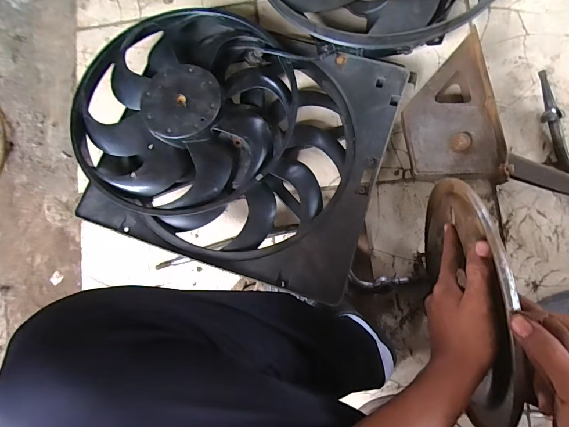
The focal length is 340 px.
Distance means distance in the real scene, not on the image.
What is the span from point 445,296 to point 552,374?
0.105 meters

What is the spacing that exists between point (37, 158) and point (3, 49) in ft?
0.703

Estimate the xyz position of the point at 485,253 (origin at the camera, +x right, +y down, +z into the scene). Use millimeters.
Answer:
(196, 38, 321)

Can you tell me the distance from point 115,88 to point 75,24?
233 mm

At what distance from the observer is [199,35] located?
0.597 metres

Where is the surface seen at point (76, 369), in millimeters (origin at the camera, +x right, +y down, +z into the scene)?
(-155, 117, 267)

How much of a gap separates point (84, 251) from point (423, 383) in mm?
639

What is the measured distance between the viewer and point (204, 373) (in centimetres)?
30.0

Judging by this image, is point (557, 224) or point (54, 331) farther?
point (557, 224)

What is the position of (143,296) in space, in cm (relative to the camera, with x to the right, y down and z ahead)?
(-12.2, 7.2, 30.6)

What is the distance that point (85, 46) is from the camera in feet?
2.224

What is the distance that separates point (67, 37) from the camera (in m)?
0.682

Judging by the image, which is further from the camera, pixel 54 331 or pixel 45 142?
pixel 45 142

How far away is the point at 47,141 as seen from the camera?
26.62 inches

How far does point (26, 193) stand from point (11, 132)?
4.74 inches

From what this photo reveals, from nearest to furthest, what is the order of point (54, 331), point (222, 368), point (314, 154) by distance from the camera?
point (54, 331)
point (222, 368)
point (314, 154)

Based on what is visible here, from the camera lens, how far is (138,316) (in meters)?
0.299

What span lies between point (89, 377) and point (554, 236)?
0.673 m

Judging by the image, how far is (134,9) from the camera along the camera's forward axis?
2.214 feet

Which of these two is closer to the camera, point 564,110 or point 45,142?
point 564,110

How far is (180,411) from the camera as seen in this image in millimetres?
290

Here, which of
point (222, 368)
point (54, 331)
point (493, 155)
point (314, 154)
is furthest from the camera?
point (314, 154)

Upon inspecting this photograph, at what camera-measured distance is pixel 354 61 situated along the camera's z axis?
57.4 centimetres
